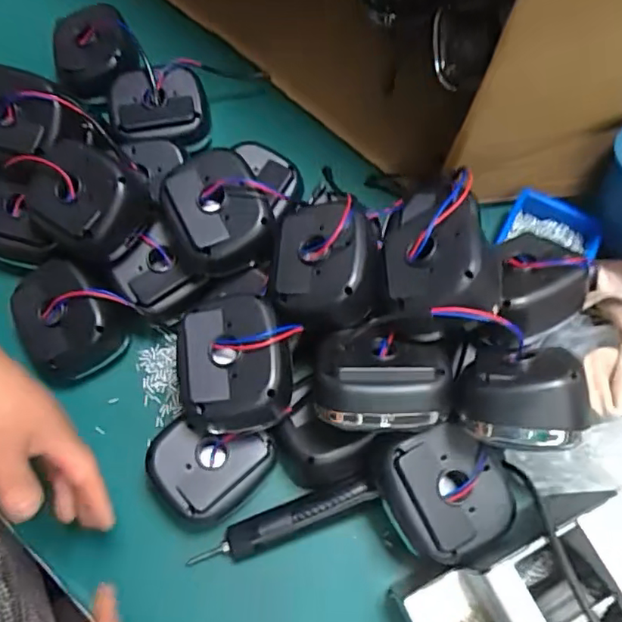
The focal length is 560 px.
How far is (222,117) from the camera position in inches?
28.52

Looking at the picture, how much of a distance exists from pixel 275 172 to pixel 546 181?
0.995 feet

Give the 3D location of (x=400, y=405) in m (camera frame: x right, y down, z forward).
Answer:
(0.070, 0.073, 0.432)

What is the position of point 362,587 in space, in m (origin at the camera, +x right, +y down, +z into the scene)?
(0.049, 0.268, 0.538)

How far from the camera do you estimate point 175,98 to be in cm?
68.0

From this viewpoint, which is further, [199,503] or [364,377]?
[199,503]

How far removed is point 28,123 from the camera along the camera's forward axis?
22.88 inches

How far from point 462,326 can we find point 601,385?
15.7 centimetres

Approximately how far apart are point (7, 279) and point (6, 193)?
1.198 ft

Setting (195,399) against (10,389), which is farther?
(195,399)

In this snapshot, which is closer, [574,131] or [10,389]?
[10,389]

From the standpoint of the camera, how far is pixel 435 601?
45.1 cm

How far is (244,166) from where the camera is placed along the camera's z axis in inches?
21.71

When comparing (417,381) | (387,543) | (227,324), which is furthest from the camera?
(387,543)

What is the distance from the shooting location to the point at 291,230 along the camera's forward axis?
525 millimetres

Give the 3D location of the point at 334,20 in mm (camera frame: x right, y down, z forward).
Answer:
(36, -435, 830)

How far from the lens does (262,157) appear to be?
0.62 meters

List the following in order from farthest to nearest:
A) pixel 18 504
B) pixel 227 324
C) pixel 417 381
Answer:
1. pixel 227 324
2. pixel 417 381
3. pixel 18 504

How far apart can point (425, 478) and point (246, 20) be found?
76.3 centimetres

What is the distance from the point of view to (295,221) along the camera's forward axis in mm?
528

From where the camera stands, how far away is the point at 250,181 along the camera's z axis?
522 mm

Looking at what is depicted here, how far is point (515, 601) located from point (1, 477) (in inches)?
14.56
